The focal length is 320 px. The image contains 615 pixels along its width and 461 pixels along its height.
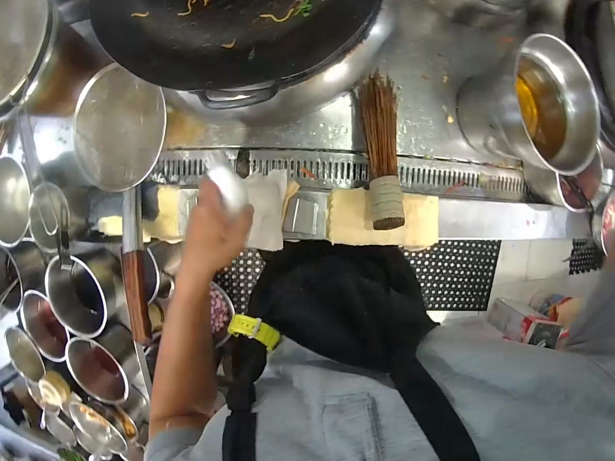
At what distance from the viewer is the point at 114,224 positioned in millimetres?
511

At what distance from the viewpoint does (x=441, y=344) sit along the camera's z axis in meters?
0.246

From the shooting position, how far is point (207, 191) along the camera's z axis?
388 millimetres

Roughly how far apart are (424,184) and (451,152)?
3.47 inches

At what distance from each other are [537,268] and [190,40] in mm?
1838

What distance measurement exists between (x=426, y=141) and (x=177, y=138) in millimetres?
485

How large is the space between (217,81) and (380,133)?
275 mm

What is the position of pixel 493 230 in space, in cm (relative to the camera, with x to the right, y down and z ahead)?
(38.1, 0.3, 57.3)

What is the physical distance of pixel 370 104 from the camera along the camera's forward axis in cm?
50.5

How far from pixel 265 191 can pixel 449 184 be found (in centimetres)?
36.8

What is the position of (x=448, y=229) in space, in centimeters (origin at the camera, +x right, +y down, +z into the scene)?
(26.1, -0.1, 54.9)

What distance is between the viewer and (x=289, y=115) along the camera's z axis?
0.553 meters

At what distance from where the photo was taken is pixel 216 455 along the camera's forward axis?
18.7cm

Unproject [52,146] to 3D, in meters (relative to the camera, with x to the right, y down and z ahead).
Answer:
(-0.546, -0.171, 0.495)

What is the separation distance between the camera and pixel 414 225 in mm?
526

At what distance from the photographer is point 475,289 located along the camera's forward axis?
1.377 metres

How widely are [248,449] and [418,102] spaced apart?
2.004ft

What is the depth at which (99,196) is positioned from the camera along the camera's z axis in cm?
50.8
